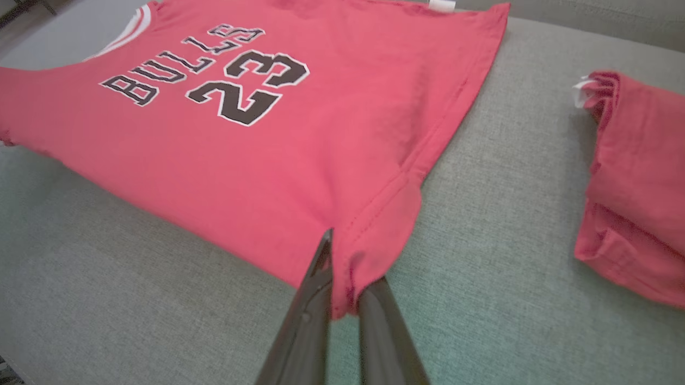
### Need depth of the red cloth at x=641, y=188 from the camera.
I'd say 12.5 cm.

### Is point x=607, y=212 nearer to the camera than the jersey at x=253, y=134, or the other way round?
That's point x=607, y=212.

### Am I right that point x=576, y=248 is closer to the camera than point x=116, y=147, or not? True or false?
True.

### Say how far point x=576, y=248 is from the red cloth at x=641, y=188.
Looks like 4.1 cm.

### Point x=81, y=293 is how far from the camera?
The camera is 17.4 cm from point x=81, y=293.

